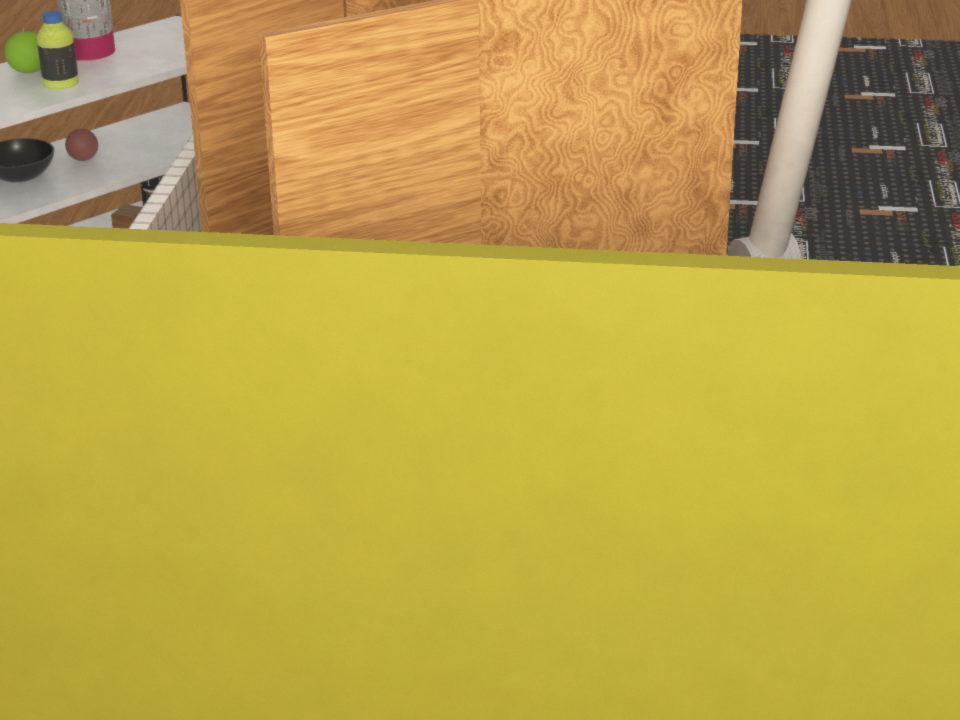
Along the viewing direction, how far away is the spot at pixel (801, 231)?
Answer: 2.49 meters
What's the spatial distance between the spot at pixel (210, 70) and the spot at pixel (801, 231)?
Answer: 0.94 meters
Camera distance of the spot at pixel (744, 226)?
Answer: 2.50 meters
